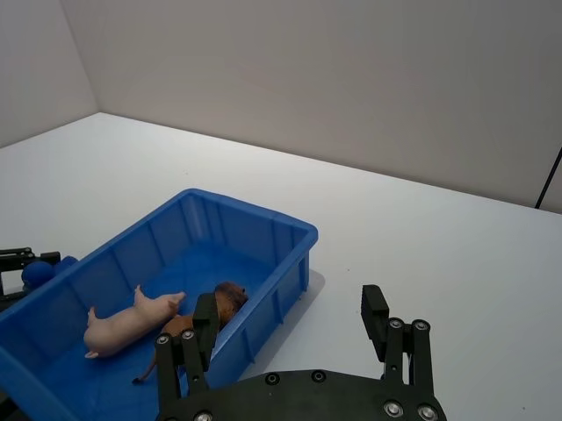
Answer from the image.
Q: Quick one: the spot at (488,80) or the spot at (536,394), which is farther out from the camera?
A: The spot at (488,80)
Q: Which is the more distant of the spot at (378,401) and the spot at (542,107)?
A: The spot at (542,107)
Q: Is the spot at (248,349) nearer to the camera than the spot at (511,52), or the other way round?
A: The spot at (248,349)
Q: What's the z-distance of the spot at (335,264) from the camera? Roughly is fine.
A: 392 mm
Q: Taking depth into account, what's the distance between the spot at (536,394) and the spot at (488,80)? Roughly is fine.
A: 330 mm
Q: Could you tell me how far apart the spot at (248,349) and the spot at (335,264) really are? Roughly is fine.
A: 149 mm
